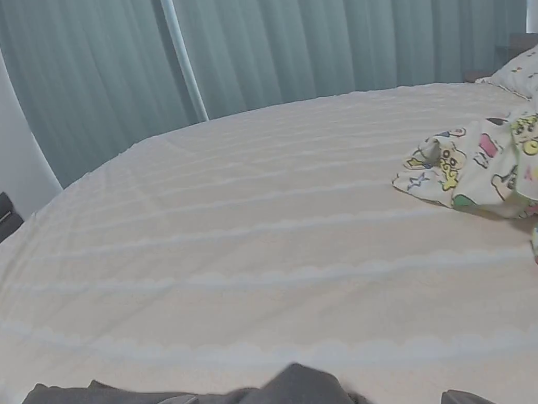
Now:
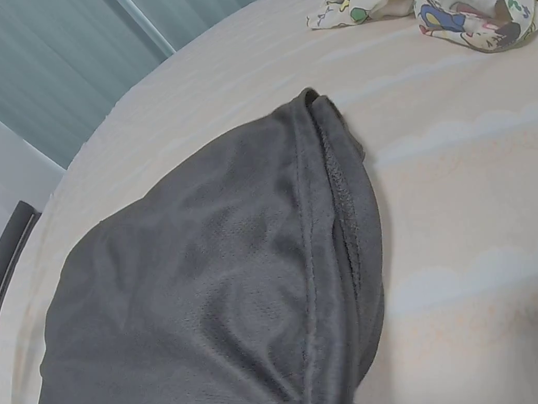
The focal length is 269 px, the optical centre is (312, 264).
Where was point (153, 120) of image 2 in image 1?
[178, 209]
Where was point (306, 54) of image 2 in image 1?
[400, 231]
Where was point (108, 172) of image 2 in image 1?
[106, 247]
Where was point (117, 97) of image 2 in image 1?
[137, 137]
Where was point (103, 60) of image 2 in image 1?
[138, 96]
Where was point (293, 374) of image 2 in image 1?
out of view
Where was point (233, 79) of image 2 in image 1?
[297, 216]
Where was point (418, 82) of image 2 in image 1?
out of view
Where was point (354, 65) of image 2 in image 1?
[473, 289]
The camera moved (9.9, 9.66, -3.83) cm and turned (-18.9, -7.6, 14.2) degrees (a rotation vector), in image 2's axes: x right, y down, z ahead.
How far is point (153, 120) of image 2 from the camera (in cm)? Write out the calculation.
Match in image 1: (178, 209)
Lens distortion: too large to triangulate
Depth by eye ≈ 40.3 cm
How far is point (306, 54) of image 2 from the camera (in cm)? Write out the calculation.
Match in image 1: (400, 231)
Lens distortion: too large to triangulate
Depth by eye ≈ 24.4 cm
